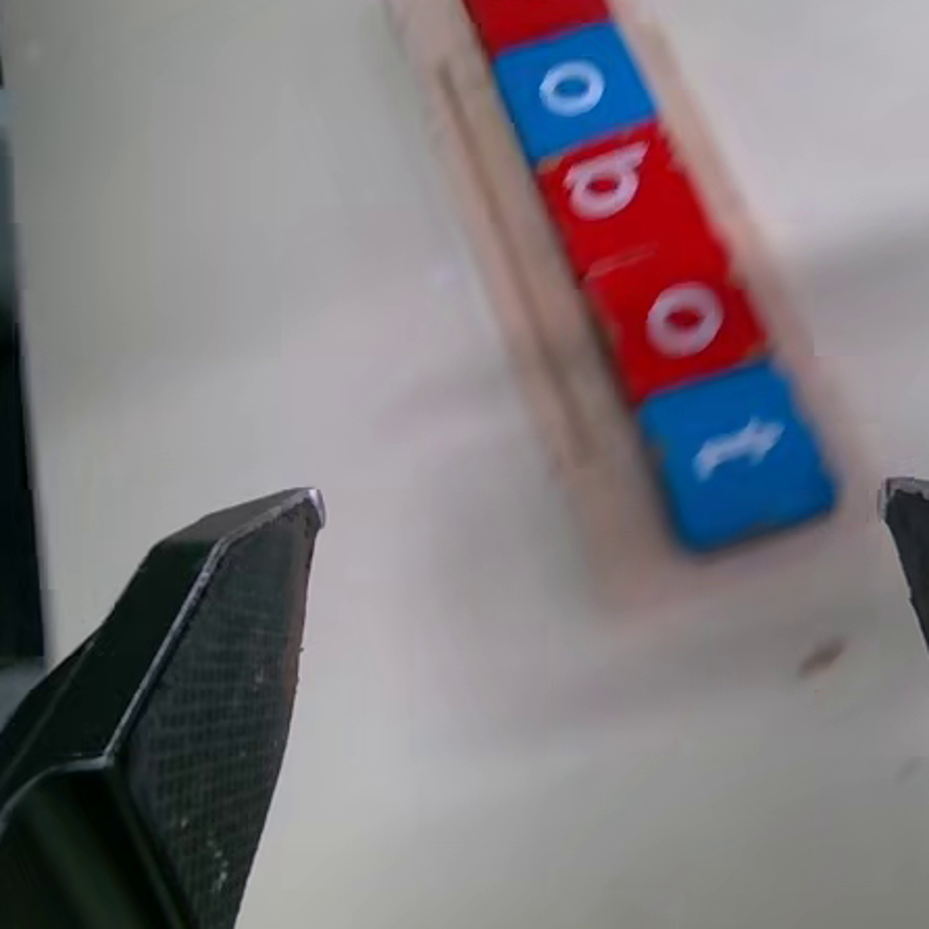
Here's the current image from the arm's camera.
Operator: Teleop here, how wide is the glossy red square block at pixel (680,321) so I can set the jaws? Reply in plain English.
Robot: 0.030 m or so.
